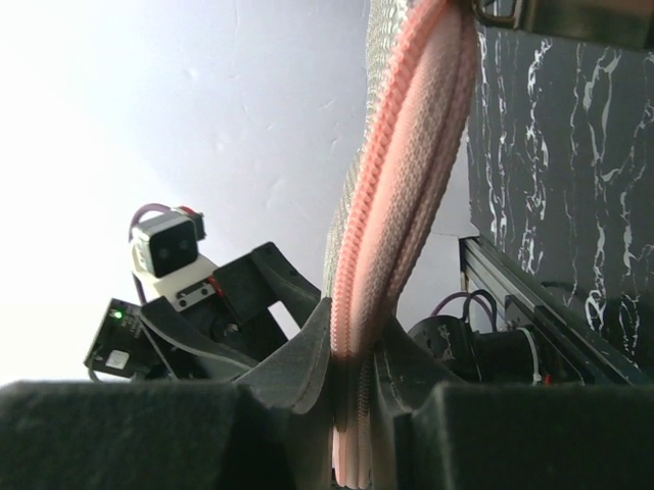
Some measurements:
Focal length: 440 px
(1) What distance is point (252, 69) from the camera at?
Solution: About 68.2cm
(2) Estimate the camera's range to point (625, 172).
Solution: About 28.2cm
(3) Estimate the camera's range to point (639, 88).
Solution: About 25.9cm
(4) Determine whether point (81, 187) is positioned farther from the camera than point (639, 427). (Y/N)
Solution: Y
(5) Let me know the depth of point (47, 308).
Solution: About 80.8cm
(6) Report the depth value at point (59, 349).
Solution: About 83.0cm
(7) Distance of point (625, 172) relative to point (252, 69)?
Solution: About 55.1cm
